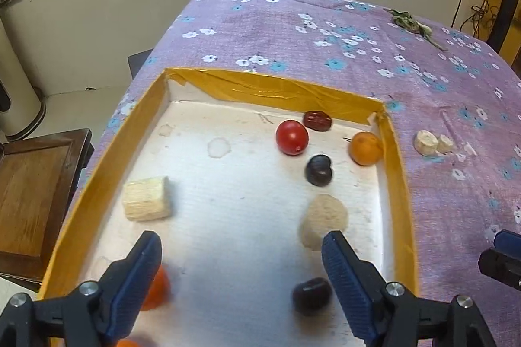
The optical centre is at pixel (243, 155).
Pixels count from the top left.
**Could you estimate the x, y, z coordinates of the dark red date relative to the camera? I'd like them in centimetres, and the axes are x right, y down, z forward.**
(7.6, -4.2, 25.1)

**What translation vector, in centimetres, points from the camera to the dark plum? Axes: x right, y down, z forward.**
(6.4, 0.5, 21.1)

